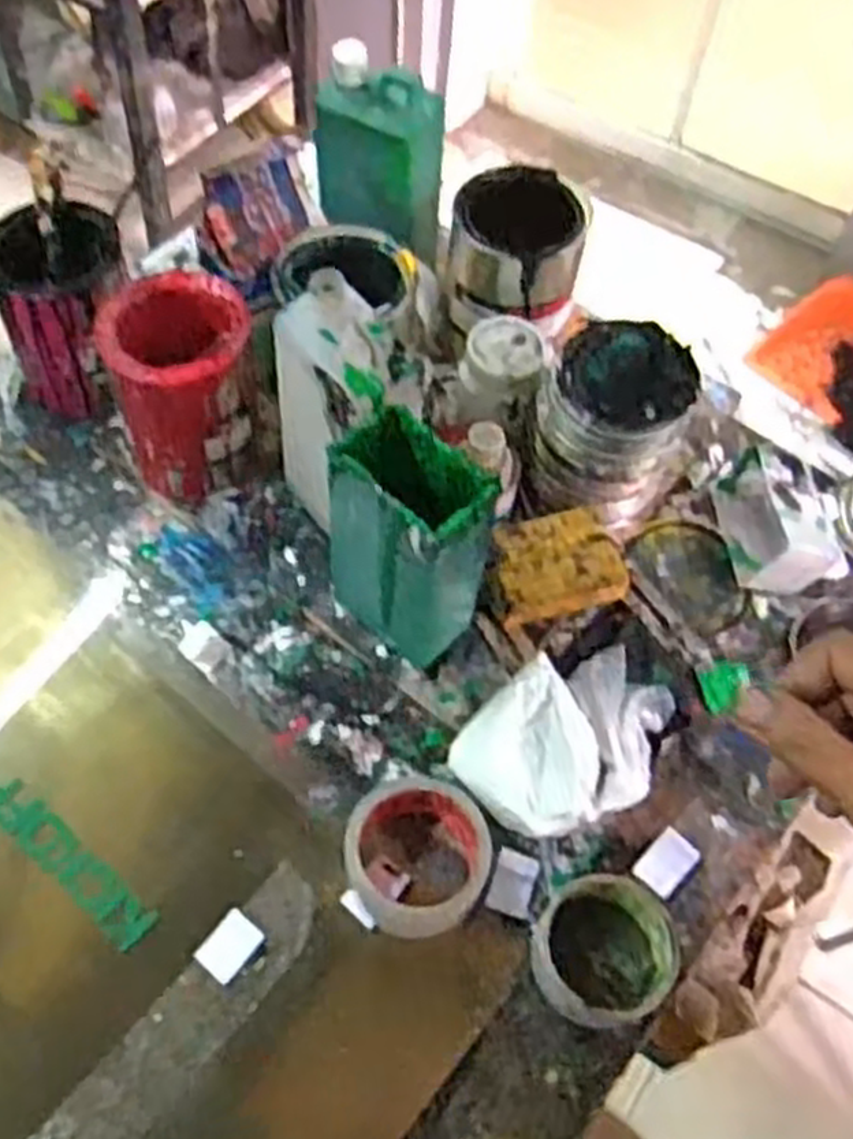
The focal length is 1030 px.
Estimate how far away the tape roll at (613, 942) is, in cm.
64.4
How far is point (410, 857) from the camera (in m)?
0.638
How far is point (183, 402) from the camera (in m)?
0.754
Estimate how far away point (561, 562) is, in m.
0.751
